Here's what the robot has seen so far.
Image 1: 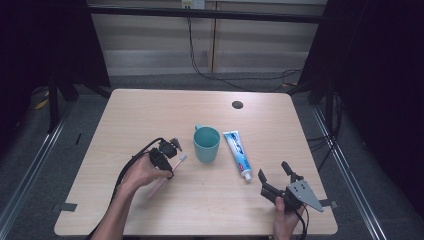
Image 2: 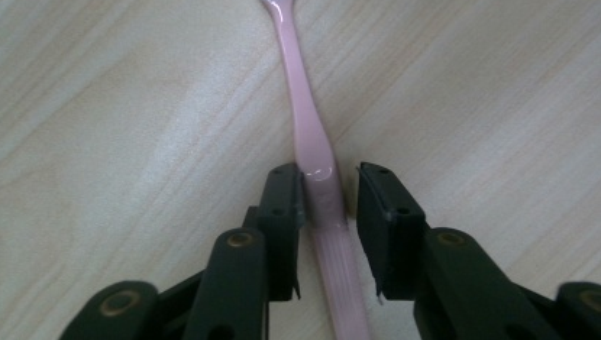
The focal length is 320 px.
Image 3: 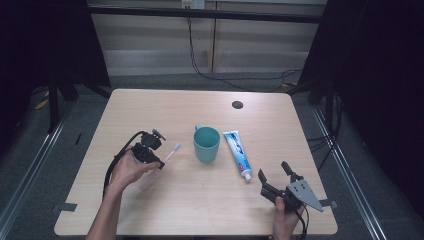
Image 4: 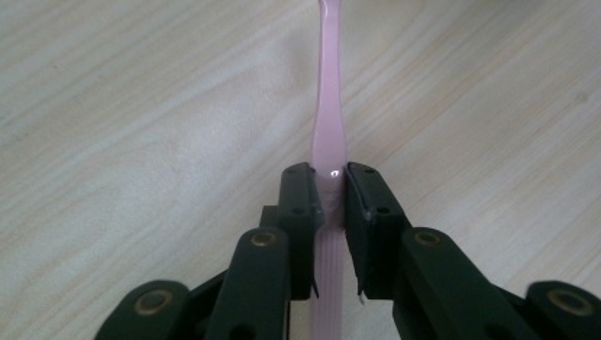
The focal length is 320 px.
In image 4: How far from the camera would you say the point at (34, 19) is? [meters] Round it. 0.13
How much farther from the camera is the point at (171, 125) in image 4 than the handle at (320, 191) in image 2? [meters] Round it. 0.04
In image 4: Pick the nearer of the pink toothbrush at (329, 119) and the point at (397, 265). point at (397, 265)
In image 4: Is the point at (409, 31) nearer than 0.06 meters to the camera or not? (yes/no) No.
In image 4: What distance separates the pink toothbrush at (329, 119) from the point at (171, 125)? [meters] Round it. 0.07
